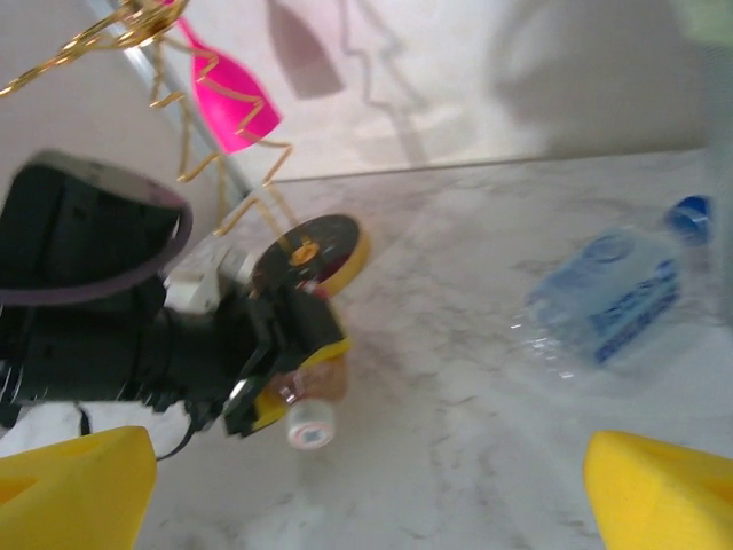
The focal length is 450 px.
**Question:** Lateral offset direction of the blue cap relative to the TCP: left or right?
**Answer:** Right.

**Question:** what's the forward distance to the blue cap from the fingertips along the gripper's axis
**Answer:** 9.1 inches.

